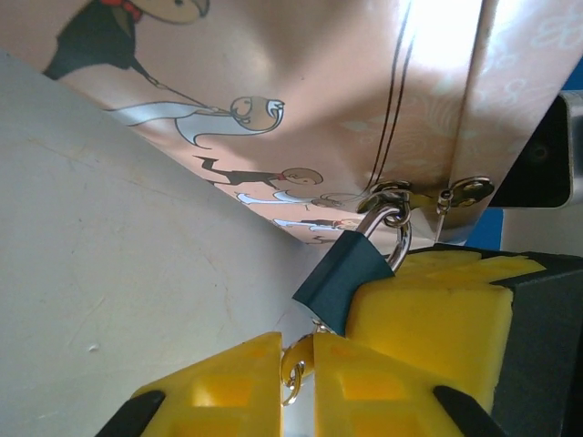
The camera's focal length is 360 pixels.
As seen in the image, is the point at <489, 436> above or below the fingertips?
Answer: Below.
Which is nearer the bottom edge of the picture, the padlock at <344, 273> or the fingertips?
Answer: The fingertips.
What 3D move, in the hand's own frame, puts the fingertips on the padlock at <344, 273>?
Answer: Right: 0.012 metres, up: 0.018 metres, forward: 0.010 metres.
